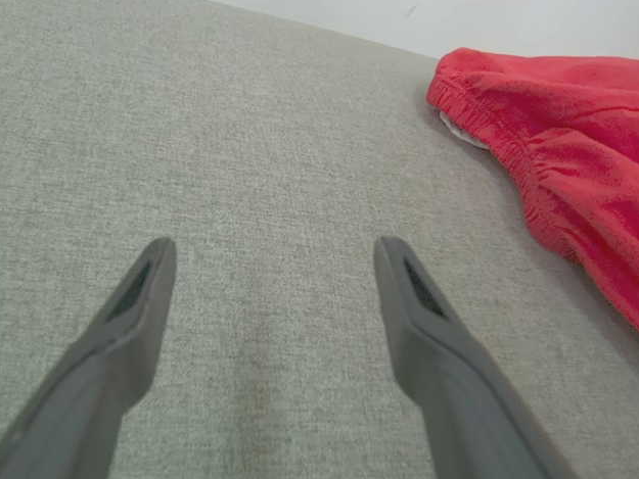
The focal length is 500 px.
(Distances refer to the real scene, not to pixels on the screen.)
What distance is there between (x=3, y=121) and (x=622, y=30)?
73.4cm

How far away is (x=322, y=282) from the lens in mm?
176

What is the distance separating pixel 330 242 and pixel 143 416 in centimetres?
9.1

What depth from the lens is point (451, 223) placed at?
226 mm

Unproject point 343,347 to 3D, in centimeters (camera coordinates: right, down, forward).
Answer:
(0.7, 3.4, 16.4)

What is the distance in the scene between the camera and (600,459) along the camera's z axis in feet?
0.582

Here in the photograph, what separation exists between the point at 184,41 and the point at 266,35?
7.1 centimetres

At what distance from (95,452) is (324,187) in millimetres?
155

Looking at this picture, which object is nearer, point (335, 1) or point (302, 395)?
point (302, 395)

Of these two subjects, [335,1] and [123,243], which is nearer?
[123,243]

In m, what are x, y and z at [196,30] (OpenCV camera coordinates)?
(-0.073, -0.125, 0.287)

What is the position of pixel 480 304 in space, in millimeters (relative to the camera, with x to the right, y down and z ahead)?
(59, 24, 198)

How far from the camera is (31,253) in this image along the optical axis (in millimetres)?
143

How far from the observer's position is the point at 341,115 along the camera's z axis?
0.851 ft

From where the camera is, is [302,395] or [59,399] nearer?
[59,399]

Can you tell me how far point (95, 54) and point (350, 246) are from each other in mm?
152

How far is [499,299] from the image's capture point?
0.205 meters

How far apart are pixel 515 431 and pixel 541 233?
19.0 centimetres

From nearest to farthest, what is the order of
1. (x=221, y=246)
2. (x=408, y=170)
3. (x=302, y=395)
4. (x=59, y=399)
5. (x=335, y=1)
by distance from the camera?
(x=59, y=399)
(x=302, y=395)
(x=221, y=246)
(x=408, y=170)
(x=335, y=1)

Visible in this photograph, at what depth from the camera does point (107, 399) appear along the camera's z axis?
7.3 centimetres

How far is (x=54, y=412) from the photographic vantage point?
2.57 inches

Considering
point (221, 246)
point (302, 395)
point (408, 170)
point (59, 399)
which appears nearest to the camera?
point (59, 399)

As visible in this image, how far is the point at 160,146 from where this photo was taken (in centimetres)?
19.2
